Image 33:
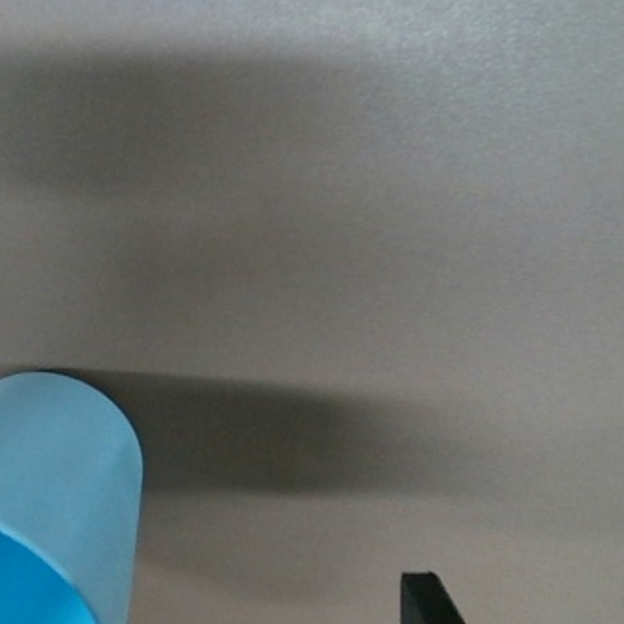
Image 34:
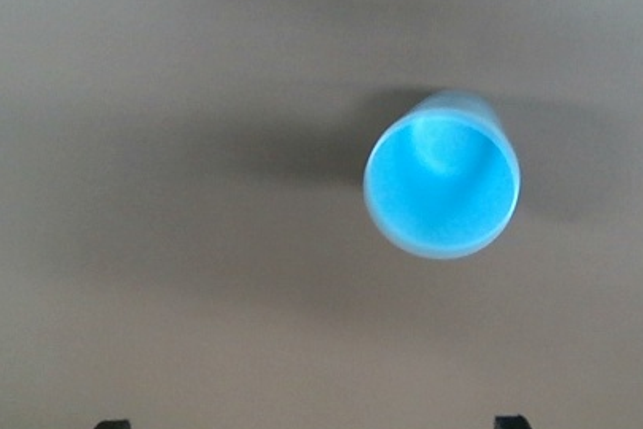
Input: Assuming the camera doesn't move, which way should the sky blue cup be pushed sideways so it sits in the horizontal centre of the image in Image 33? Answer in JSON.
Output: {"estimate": "right"}
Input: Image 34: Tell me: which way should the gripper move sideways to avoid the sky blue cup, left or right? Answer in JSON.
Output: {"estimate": "left"}
